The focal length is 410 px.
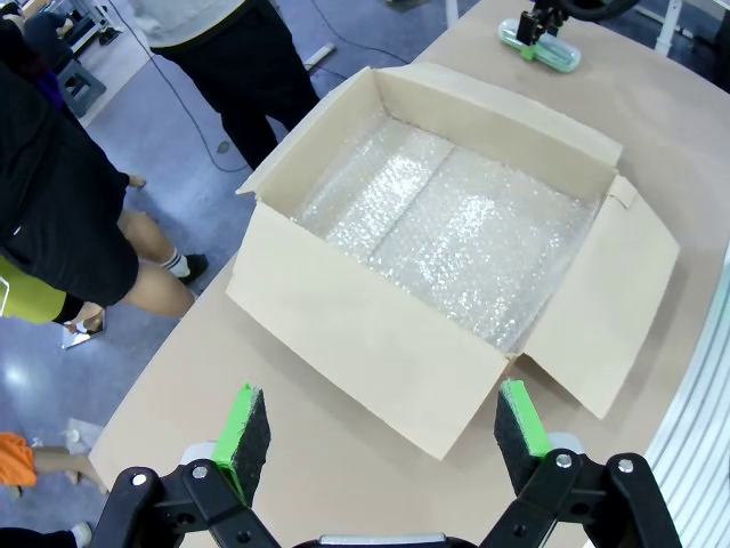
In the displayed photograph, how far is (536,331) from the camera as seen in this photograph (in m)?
0.356

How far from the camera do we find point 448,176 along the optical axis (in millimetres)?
555

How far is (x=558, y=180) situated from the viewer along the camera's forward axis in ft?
1.607

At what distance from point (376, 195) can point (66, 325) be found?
1.783 meters

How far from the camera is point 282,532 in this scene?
422 millimetres

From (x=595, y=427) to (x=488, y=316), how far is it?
0.602ft

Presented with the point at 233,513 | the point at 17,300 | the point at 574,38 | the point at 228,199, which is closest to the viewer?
the point at 233,513

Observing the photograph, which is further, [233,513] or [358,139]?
[358,139]

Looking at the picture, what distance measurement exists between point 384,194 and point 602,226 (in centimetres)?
29.3

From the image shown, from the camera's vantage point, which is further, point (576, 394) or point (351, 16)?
point (351, 16)

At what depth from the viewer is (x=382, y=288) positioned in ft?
1.351

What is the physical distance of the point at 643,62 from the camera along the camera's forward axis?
581mm

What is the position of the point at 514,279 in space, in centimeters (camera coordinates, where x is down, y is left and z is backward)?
(-0.1, -18.1, -47.6)

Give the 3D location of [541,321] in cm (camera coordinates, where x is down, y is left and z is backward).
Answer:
(3.8, -16.4, -35.9)

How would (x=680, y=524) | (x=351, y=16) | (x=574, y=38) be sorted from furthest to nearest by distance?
1. (x=351, y=16)
2. (x=574, y=38)
3. (x=680, y=524)

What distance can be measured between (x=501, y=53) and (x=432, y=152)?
27.7 centimetres

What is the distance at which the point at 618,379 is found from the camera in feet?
1.198

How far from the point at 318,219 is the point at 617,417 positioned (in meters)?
0.462

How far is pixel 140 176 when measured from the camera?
2.007 meters

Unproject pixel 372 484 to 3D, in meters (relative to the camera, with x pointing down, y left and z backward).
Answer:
(0.229, -0.009, -0.426)

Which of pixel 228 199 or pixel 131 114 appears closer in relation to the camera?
pixel 228 199

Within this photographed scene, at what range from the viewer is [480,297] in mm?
477

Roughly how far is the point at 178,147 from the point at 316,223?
1.843m
